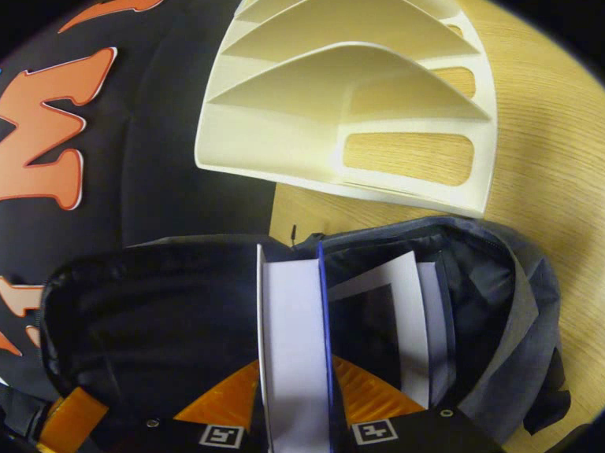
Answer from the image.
Query: I'm trying to figure out if the spot at pixel <96, 172> or the spot at pixel <373, 145> is closer to the camera. Which?
Result: spot at pixel <373, 145>
Query: Is it the spot at pixel <122, 241> or the spot at pixel <292, 272> that's farther from the camera?
Result: spot at pixel <122, 241>
Query: depth of the spot at pixel <281, 338> relative to the spot at pixel <358, 422>, how much more
I need it in metres. Digits only.
Result: 0.047
Query: Tell me the distance from the viewpoint to the spot at pixel <270, 318>. I need it in metres. Digits only.
Result: 0.115
Query: Straight-line distance, the spot at pixel <358, 422> to the spot at pixel <122, 241> (metres)? Digits only.
Result: 0.482
Query: If you measured straight from the spot at pixel <281, 338> to the spot at pixel <292, 272> with a ruler, what would you get (metres)? Digits only.
Result: 0.039
Query: How far is the spot at pixel <96, 172> to the spot at pixel <270, 318> (metres)? Digits only.
Result: 0.427
